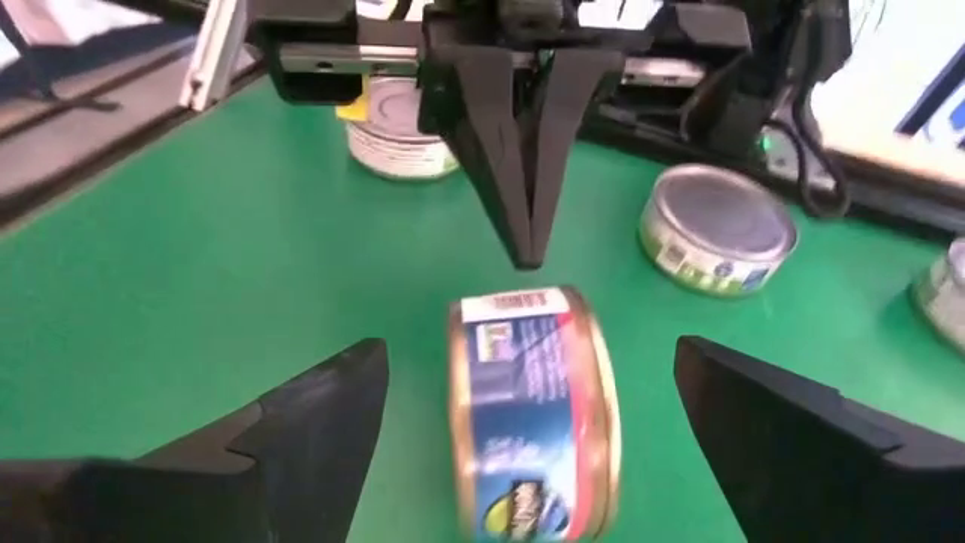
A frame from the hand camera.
Which object is more distant from the gripper's fingertips, the gold-lidded tin @ (x=534, y=412) or the silver-lidded tin @ (x=718, y=233)?
=> The silver-lidded tin
Hey, in this wrist-cam shot, is the silver-lidded tin @ (x=718, y=233) down or up from the gold tin @ (x=588, y=355)?
=> Up
Does the gold tin @ (x=588, y=355) have to move farther from or closer to the camera to get to the silver-lidded tin @ (x=718, y=233)?
=> Farther
